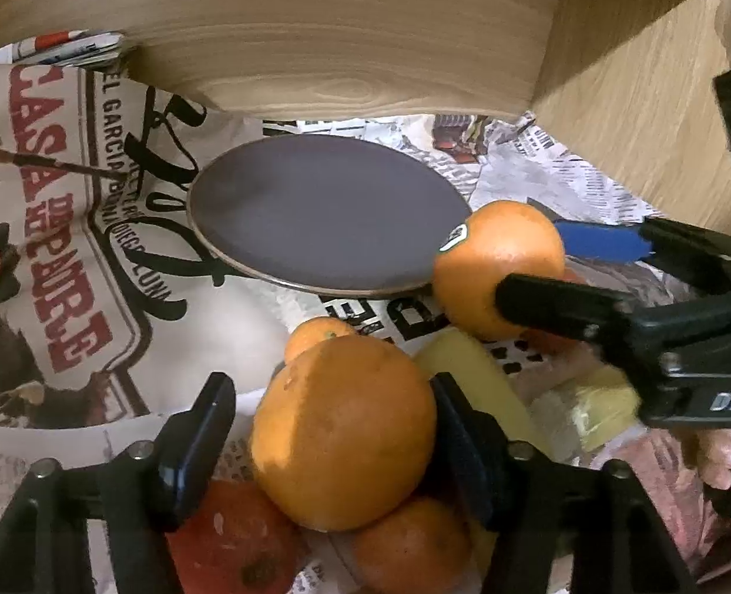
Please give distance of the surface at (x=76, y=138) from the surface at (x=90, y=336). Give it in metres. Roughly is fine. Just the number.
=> 0.13
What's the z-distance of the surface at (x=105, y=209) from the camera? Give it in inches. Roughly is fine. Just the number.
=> 8
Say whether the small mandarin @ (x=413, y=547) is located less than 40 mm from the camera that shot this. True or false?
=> False
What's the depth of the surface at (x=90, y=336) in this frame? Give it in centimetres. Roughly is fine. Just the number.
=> 14
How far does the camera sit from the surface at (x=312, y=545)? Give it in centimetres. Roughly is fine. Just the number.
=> 10
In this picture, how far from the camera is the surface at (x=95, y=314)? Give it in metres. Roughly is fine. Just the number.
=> 0.15
